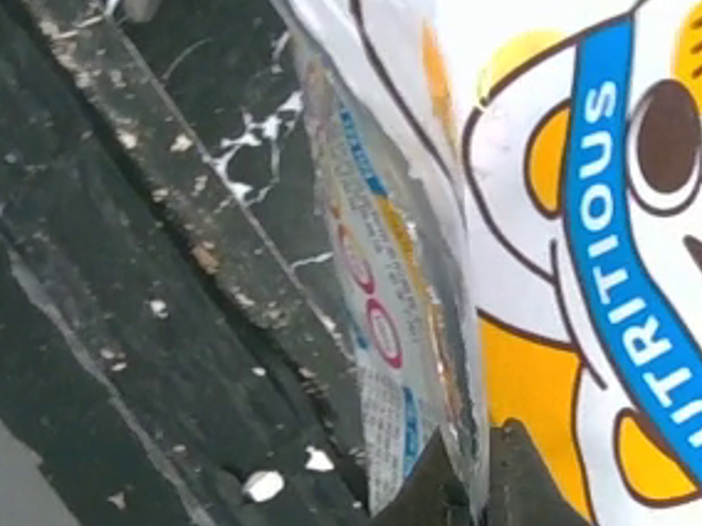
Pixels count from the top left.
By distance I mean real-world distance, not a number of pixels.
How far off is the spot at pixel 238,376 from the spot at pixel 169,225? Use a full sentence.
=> A string stretched from the spot at pixel 169,225 to the spot at pixel 238,376 would measure 7.1 cm.
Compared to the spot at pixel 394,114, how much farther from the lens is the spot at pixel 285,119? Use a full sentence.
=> The depth gap between the spot at pixel 394,114 and the farther spot at pixel 285,119 is 26.4 cm.
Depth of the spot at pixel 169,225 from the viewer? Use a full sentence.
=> The scene depth at the spot at pixel 169,225 is 43.4 cm.
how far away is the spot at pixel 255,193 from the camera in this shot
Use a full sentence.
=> Seen from the camera, the spot at pixel 255,193 lies at a depth of 41.7 cm.
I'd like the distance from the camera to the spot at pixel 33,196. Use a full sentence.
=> The range from the camera to the spot at pixel 33,196 is 44.7 cm.
